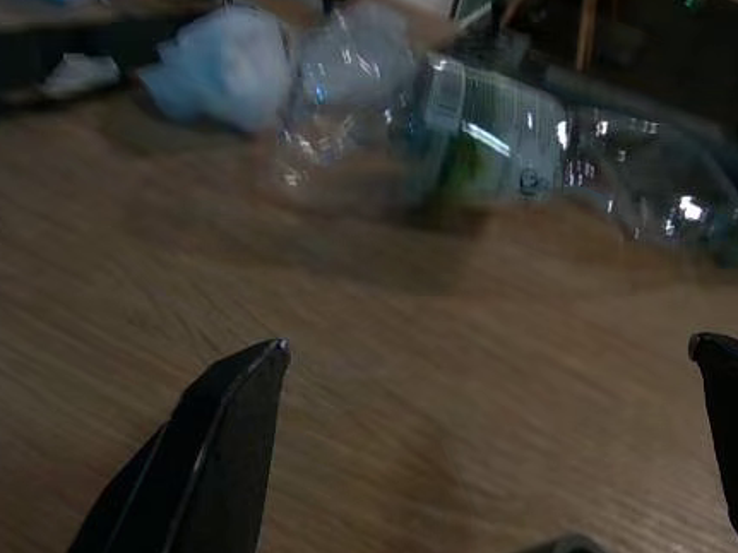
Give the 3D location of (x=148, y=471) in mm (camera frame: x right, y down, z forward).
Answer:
(-23, 20, 76)

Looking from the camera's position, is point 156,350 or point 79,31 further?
point 79,31

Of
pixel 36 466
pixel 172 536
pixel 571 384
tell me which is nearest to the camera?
pixel 172 536

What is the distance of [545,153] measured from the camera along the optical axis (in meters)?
0.245

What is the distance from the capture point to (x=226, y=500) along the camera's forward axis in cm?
8.3

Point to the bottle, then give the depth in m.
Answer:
(579,158), 0.258 m

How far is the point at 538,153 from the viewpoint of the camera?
0.800 ft

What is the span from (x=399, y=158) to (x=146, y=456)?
189 mm

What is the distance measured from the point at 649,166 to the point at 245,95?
0.166m

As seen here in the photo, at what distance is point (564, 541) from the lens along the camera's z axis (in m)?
0.135

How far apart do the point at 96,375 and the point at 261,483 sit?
10.8 cm

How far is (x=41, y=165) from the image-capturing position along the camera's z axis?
0.255 m

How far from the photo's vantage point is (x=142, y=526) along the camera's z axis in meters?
0.070

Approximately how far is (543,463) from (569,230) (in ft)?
0.410

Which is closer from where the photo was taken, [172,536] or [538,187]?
[172,536]

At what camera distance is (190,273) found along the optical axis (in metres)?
0.227

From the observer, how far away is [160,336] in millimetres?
205

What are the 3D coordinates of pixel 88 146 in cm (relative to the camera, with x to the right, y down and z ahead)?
(-10.2, -4.8, 26.8)
